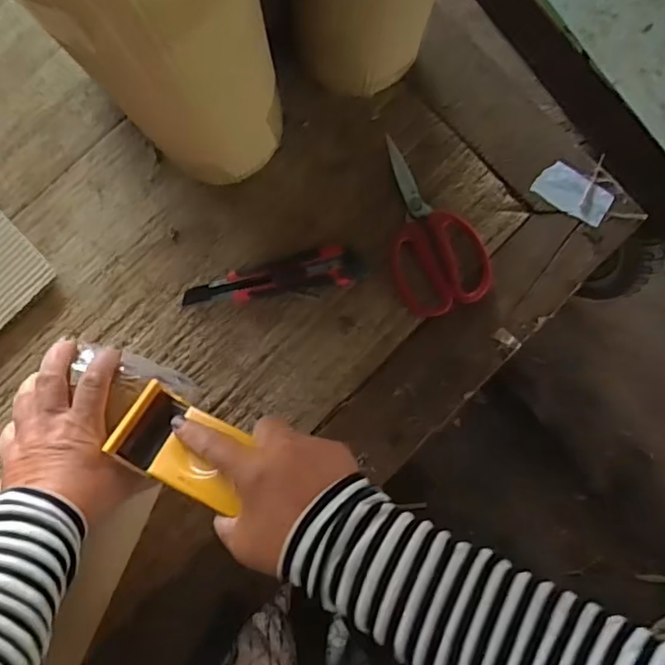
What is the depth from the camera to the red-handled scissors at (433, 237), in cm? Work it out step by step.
Opposite edges: (387, 134), (433, 316)
Actual span across the line of sight: about 19.7 cm
Apparent span = sqrt((433 - 387)^2 + (316 - 134)^2) = 188 px
Focal length: about 580 px
Distance from the camera = focal length * actual span / apparent span = 580 * 19.7 / 188 = 60.8 cm
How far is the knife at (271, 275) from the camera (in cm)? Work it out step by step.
Opposite edges: (183, 294), (362, 261)
Actual span across the line of sight: about 18.8 cm
Apparent span = sqrt((362 - 183)^2 + (294 - 261)^2) = 182 px
Distance from the camera = focal length * actual span / apparent span = 580 * 18.8 / 182 = 59.9 cm
